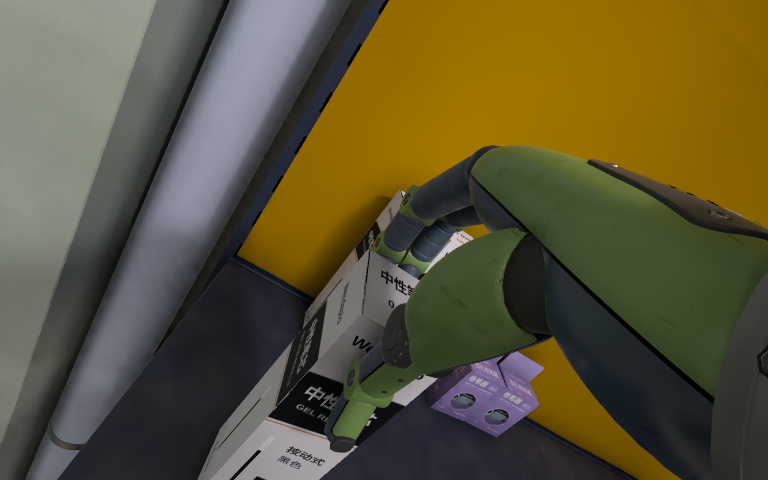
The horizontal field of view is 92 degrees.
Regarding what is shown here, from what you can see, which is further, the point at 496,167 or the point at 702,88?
the point at 702,88

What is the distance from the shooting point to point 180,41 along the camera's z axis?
0.393 metres

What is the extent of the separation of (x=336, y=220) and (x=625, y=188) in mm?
350

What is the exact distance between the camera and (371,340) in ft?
0.501

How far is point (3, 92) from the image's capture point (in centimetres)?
35.6

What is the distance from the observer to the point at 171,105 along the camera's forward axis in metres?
0.460

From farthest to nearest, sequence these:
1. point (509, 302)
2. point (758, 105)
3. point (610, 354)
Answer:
point (758, 105) → point (509, 302) → point (610, 354)

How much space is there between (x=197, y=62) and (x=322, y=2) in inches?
7.15

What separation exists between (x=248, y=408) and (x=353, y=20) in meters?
0.481

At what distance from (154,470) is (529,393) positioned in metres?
0.395

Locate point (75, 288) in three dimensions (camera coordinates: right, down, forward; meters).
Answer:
(-0.432, 0.068, 0.517)

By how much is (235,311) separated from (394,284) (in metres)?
0.258

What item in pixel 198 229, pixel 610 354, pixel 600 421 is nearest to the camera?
pixel 610 354

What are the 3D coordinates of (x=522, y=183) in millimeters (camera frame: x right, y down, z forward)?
(34, -14, 91)

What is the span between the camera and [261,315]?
39.4 centimetres

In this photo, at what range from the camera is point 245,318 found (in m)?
0.378

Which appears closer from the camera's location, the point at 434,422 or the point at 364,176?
the point at 364,176

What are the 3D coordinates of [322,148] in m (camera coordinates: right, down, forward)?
(-0.062, -0.092, 0.372)

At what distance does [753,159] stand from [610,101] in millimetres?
164

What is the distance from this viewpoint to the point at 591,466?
56.5 cm

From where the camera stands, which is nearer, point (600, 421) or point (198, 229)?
point (198, 229)

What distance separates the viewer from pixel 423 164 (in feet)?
1.238

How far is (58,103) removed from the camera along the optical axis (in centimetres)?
35.9
